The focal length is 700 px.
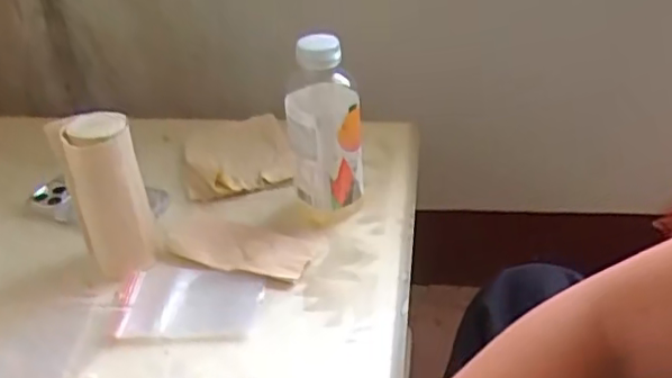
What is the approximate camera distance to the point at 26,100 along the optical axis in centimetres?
103.4

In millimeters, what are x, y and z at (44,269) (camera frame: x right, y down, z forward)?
(-269, 74, 642)

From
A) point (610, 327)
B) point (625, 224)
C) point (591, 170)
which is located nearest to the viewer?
point (610, 327)

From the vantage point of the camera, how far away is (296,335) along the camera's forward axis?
0.560m

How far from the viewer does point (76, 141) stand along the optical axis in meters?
0.566

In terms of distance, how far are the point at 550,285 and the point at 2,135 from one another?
0.626 m

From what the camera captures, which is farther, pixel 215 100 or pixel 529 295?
pixel 215 100

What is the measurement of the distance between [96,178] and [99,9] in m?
0.446

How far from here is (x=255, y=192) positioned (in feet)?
2.315

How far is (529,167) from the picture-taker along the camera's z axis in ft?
3.007

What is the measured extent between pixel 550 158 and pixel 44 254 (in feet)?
2.014

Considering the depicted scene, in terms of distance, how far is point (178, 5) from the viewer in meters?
0.896

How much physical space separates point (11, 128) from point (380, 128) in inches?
17.06

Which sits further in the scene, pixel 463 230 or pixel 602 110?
pixel 463 230

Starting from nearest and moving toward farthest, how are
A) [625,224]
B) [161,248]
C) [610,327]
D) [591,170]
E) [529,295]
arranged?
[610,327], [529,295], [161,248], [591,170], [625,224]

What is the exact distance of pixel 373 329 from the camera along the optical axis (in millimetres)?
565

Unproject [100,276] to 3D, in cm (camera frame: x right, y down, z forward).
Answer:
(-21.6, 8.0, 63.8)

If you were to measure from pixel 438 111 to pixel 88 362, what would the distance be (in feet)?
1.557

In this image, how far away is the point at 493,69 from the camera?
27.74 inches

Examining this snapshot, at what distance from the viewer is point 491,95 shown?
75.2 centimetres

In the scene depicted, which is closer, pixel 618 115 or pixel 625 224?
pixel 618 115

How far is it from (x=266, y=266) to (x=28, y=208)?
0.288 m

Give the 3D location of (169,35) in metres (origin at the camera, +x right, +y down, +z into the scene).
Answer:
(-0.227, -0.208, 0.945)
